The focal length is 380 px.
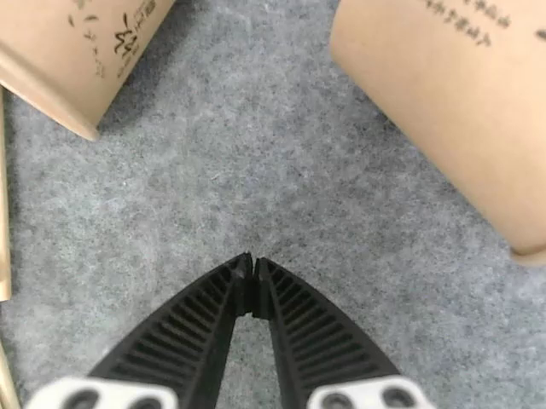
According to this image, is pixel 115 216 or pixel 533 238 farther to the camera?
pixel 115 216

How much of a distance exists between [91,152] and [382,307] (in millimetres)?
126

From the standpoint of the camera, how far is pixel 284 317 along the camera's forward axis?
100 millimetres

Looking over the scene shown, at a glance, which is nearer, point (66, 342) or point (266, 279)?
point (266, 279)

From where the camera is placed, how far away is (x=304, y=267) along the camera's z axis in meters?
0.141

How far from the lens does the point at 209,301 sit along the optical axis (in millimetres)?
105

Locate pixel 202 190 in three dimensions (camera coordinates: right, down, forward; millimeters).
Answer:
(-30, -6, 147)

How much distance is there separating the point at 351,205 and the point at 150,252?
77 millimetres

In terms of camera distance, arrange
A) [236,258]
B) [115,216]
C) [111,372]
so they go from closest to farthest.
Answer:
[111,372]
[236,258]
[115,216]

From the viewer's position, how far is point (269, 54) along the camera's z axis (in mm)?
153

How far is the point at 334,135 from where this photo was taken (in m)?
0.147

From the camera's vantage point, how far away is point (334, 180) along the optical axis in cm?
14.4

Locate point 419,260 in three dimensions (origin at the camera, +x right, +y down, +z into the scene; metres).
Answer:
(0.050, 0.020, 0.138)

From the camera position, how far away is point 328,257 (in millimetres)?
141

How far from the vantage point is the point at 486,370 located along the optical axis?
0.132 meters

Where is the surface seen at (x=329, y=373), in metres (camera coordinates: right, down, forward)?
(0.010, 0.035, 0.081)

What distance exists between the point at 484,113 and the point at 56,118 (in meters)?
0.146

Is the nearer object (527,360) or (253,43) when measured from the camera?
(527,360)

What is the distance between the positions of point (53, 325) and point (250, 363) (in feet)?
0.246

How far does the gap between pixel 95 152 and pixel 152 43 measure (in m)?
0.050

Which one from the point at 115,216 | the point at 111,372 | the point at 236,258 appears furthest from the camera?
the point at 115,216

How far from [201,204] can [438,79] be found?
0.091 meters

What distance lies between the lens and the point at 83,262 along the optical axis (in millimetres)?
147
